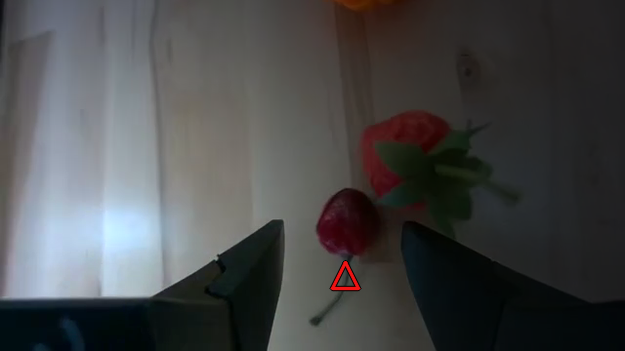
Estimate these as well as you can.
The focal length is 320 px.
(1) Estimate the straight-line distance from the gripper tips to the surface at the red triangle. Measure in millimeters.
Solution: Estimated at 21 millimetres.
